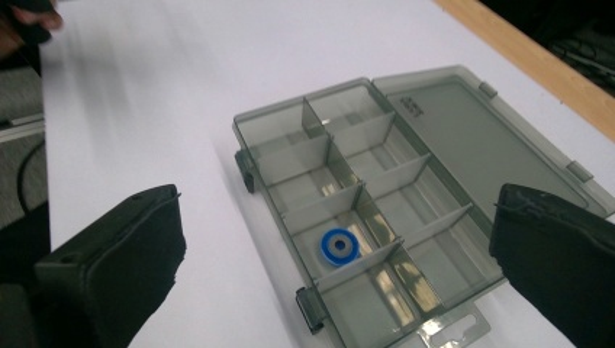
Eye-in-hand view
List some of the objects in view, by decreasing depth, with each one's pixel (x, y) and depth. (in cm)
gray plastic compartment box: [415, 167], 25.2 cm
blue ring: [331, 258], 23.0 cm

